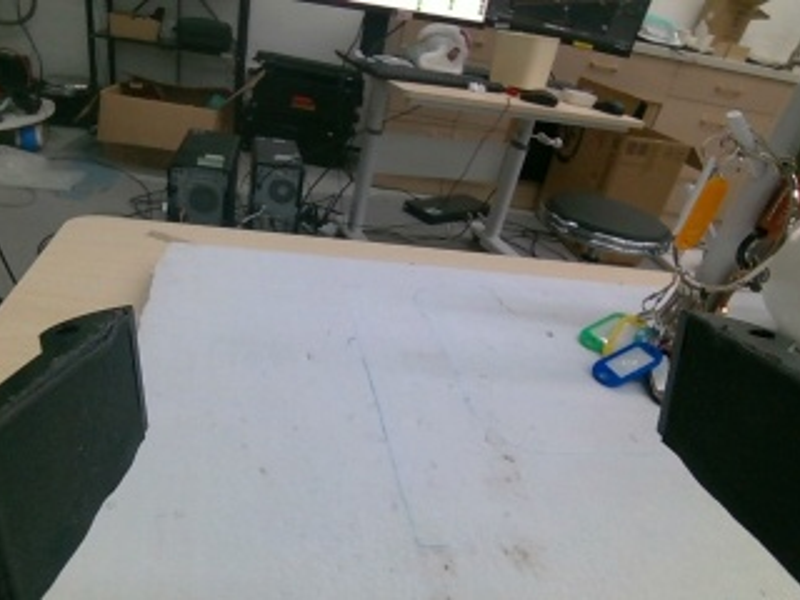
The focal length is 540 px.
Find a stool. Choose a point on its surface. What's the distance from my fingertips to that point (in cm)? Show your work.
Where the fingertips would meet: pixel (394, 335), depth ≈ 11.4 cm
Stool: pixel (591, 218), depth ≈ 131.2 cm
Forward = object depth - fingertip depth = 131.2 - 11.4 = 119.8 cm
Right of the fingertips ≈ 58.0 cm
Down from the fingertips ≈ -20.4 cm
Total distance = √(forward² + right² + down²) = √(119.8² + 58.0² + (-20.4)²) = 134.7 cm
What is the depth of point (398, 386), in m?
0.309
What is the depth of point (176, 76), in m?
2.830
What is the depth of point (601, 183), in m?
2.243
